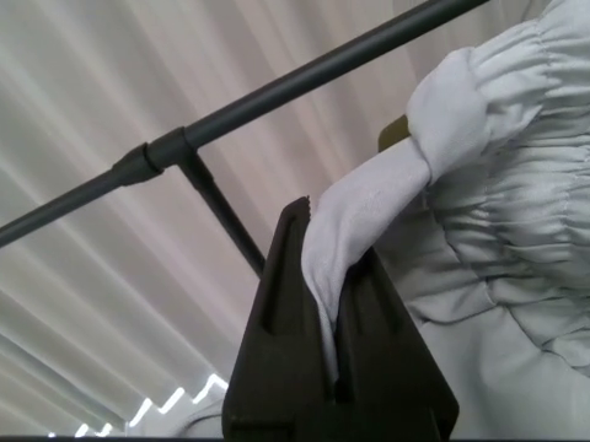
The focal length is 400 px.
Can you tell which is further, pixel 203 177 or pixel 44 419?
pixel 44 419

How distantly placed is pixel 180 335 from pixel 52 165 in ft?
2.488

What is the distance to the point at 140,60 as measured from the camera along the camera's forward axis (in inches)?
37.65

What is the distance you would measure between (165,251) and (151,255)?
48mm

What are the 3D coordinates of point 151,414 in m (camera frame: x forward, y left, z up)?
(1.653, 0.609, -0.827)

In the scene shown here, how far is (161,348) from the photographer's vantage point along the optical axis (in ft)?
4.932

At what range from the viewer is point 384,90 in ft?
3.357

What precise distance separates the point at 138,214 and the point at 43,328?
594 mm

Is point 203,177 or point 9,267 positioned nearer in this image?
point 203,177

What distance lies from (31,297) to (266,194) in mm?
868

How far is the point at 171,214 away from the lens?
120.5cm

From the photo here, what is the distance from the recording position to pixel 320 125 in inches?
42.00

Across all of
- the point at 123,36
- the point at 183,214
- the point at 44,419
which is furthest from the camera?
the point at 44,419

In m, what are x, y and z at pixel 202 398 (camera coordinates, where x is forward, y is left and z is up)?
(1.573, 0.372, -0.717)

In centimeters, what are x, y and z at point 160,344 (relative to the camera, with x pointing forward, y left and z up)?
(149.5, 51.4, -47.5)

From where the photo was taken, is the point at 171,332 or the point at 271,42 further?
the point at 171,332

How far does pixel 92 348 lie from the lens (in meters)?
1.440

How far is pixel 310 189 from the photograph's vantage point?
1.174 m

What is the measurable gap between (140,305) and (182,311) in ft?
0.489

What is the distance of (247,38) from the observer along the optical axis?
0.946m

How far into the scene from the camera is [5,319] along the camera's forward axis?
1.304 meters

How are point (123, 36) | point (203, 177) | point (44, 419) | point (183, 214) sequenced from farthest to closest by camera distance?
point (44, 419)
point (183, 214)
point (123, 36)
point (203, 177)

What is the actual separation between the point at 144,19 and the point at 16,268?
87.7 cm
